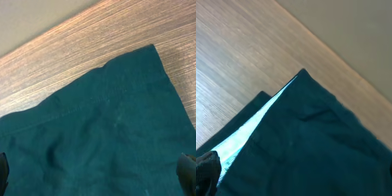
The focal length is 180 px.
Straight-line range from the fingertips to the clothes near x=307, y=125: 18.2 cm.
